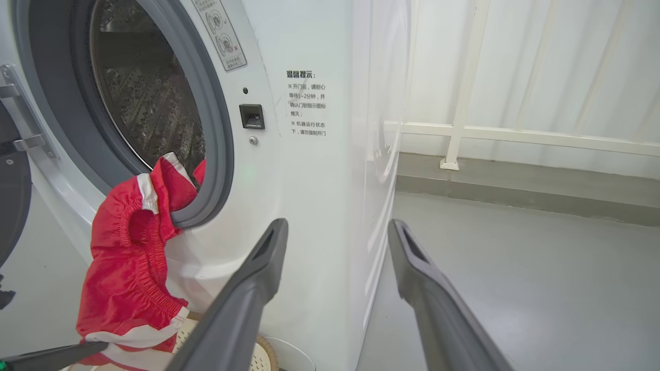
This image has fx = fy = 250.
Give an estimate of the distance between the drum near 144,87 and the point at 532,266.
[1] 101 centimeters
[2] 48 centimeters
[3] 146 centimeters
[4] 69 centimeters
1
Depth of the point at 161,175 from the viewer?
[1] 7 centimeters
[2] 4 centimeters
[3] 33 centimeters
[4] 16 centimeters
3
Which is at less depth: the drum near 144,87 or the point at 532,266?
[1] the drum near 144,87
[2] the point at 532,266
1
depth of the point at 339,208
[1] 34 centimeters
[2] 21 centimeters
2
